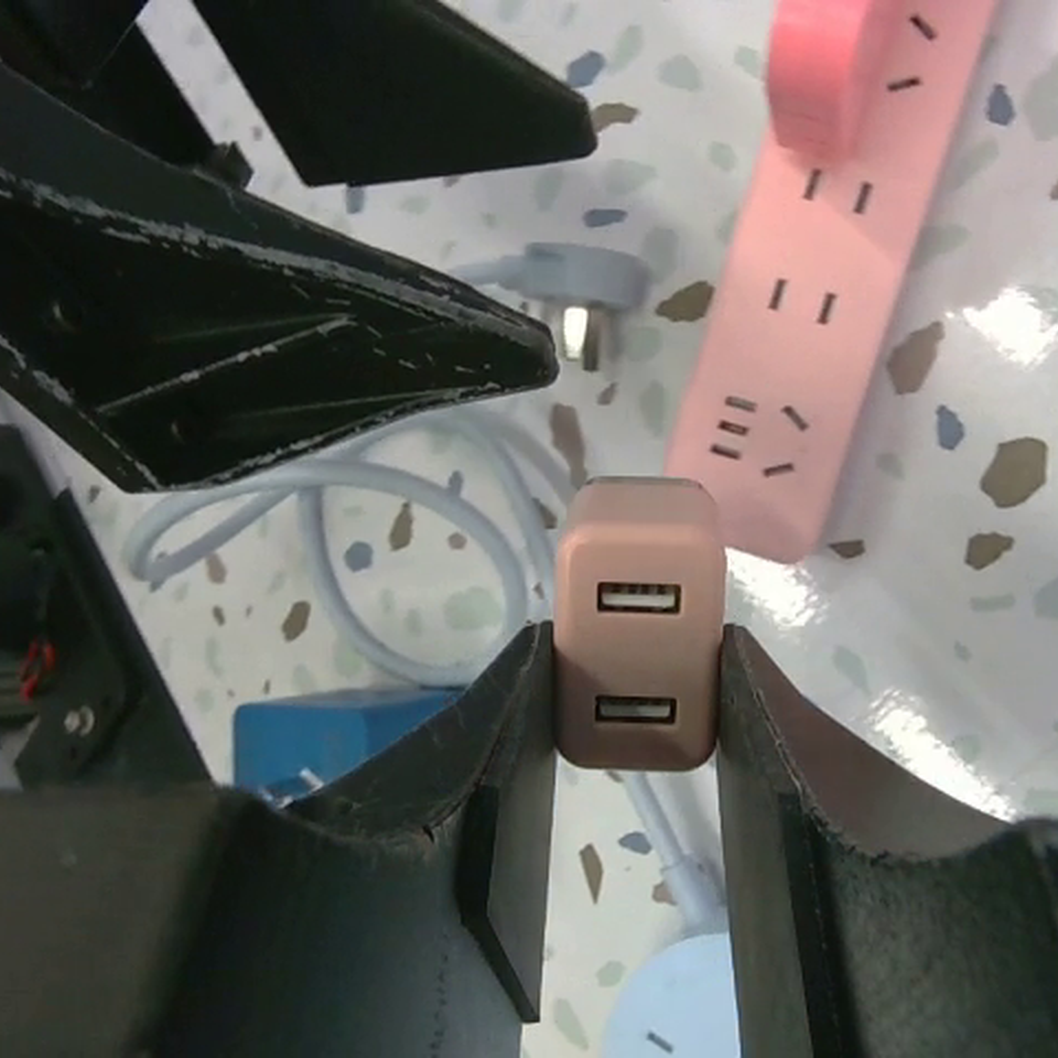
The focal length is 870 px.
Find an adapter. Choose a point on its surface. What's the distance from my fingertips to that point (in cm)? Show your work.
Where the fingertips would meet: at (637, 646), depth ~ 14.9 cm
Adapter: at (640, 563), depth ~ 12.7 cm
Forward = object depth - fingertip depth = 12.7 - 14.9 = -2.2 cm
Right of the fingertips ~ 0.1 cm
Down from the fingertips ~ -1.5 cm
Total distance = sqrt(forward**2 + right**2 + down**2) = sqrt((-2.2)**2 + 0.1**2 + (-1.5)**2) = 2.7 cm
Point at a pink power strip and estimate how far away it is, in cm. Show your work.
Pixel: (801, 265)
Edge pixels: (736, 232), (900, 285)
Apparent size = sqrt((900 - 736)**2 + (285 - 232)**2) = 172 px
Real size ~ 4.3 cm
Distance from the camera = focal length * real size / apparent size = 870 * 4.3 / 172 = 21.8 cm
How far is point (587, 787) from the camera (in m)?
0.283
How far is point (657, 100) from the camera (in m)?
0.278
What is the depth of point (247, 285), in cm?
14.1
